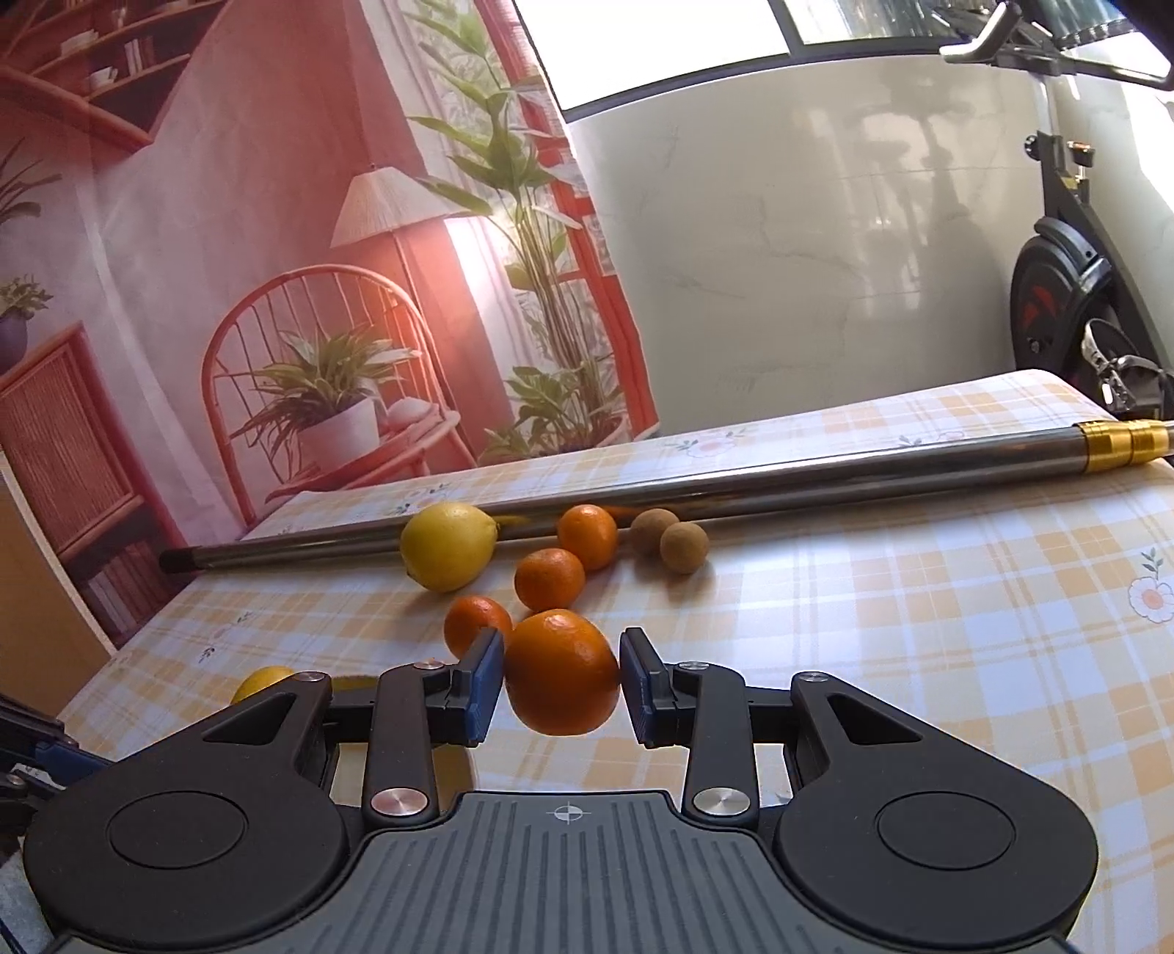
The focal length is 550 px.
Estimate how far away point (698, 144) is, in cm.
105.7
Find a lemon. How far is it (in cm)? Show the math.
Location: (446, 544)
Edges: (418, 582), (474, 507)
Apparent size = √((474 - 418)² + (582 - 507)²) = 94 px
Actual size ≈ 5.9 cm
Depth = focal length × actual size / apparent size = 550 × 5.9 / 94 = 34.5 cm
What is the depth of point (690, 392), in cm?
137.1
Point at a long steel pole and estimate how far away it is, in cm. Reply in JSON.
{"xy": [690, 505], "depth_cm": 31.5}
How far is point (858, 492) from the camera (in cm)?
27.2
